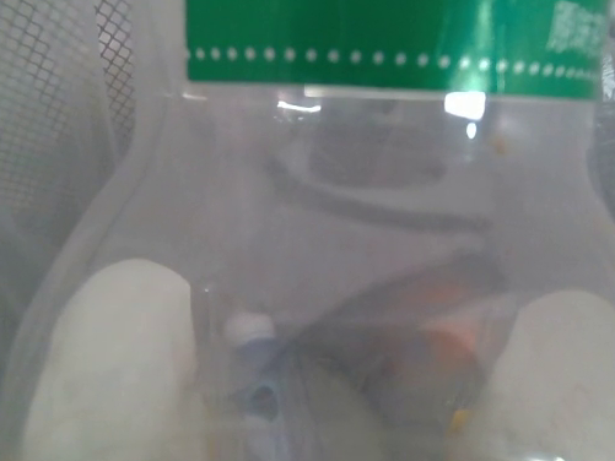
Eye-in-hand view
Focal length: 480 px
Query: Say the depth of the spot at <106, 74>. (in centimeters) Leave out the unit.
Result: 39.6
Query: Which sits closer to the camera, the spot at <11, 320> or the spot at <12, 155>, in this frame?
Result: spot at <11, 320>
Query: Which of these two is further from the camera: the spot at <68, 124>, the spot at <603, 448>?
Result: spot at <68, 124>
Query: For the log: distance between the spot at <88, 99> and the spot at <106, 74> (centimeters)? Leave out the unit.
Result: 3.0
